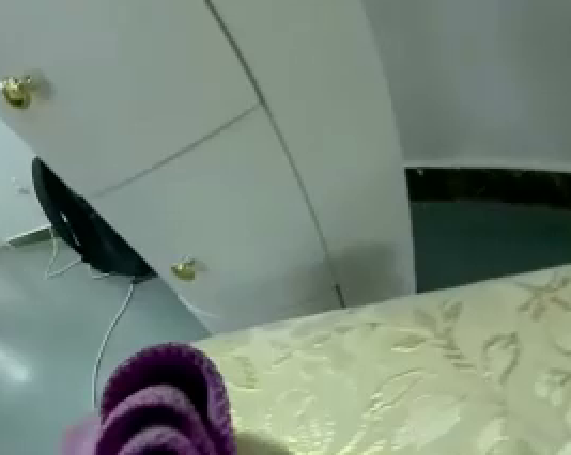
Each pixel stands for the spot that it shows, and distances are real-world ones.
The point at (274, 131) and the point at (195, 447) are 24.3 cm apart.
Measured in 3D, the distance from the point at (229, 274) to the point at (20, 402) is 114.0 cm.
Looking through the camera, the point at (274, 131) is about 26.7 cm away.
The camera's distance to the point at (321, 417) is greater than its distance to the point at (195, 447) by 5.8 cm.
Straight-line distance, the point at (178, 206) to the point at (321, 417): 22.4 cm.
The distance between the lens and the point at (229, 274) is 34.4 cm.
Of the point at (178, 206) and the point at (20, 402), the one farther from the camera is the point at (20, 402).
